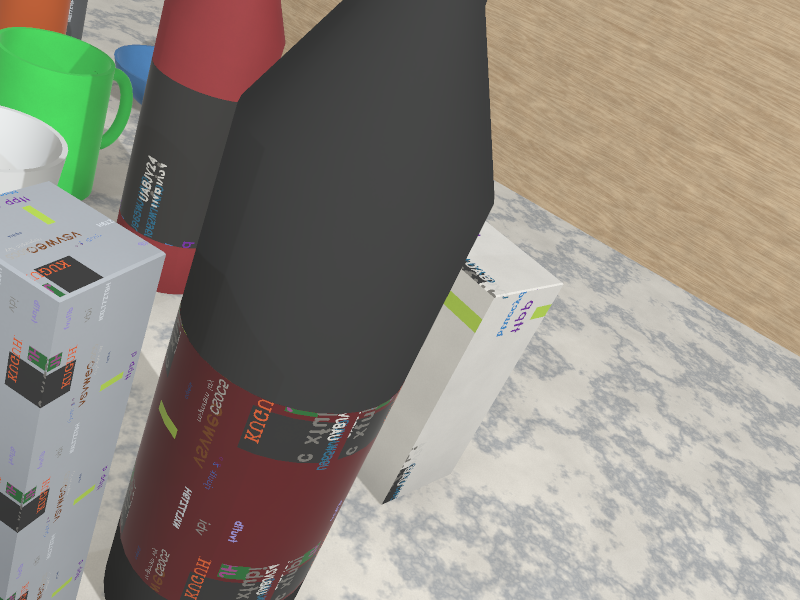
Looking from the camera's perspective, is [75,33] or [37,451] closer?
[37,451]

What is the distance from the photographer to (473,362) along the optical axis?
15.48 inches

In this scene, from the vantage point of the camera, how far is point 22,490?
21.2cm

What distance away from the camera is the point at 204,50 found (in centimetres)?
43.4

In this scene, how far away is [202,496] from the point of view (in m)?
0.265

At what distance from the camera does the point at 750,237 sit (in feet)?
8.422

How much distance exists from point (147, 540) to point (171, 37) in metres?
0.294

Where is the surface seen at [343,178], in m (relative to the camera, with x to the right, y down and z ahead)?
(-0.015, -0.033, 0.201)

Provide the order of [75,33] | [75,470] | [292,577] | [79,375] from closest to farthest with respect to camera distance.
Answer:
[79,375], [75,470], [292,577], [75,33]

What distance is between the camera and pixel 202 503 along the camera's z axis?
267 millimetres

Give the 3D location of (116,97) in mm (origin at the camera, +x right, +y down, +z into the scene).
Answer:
(-292, -208, 759)

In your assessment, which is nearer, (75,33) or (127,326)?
(127,326)

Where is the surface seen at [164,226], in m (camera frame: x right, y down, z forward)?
(-0.158, -0.049, 0.494)

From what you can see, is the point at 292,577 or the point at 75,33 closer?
the point at 292,577

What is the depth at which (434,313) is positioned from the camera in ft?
0.813

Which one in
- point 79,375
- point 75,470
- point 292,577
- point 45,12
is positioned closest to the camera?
point 79,375

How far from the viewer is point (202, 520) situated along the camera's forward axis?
27.1 centimetres

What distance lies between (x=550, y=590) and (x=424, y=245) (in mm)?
298

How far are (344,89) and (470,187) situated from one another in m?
0.047

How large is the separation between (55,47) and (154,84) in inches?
6.46

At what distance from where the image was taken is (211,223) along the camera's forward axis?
0.234 metres

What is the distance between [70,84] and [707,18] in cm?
245.7

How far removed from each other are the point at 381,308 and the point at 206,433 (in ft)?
0.262
